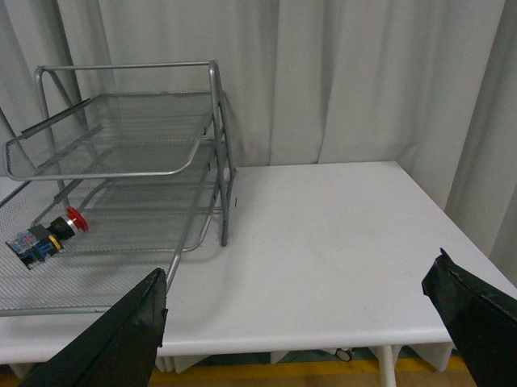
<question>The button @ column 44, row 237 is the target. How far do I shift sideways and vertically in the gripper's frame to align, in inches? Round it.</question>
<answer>To line the gripper up with the button @ column 44, row 237 in its own frame, it should move 10 inches to the left and 6 inches down.</answer>
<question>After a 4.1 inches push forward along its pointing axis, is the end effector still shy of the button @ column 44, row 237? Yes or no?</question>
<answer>Yes</answer>
